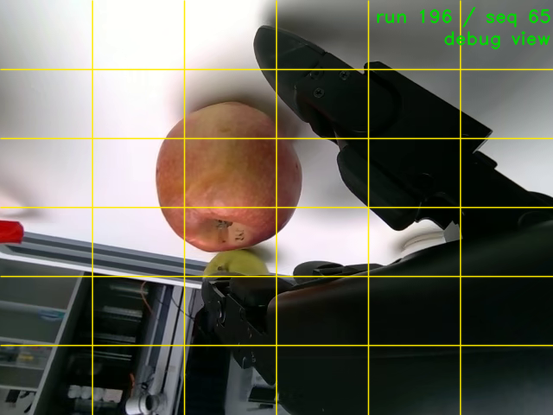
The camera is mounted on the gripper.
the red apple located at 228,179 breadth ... 61 mm
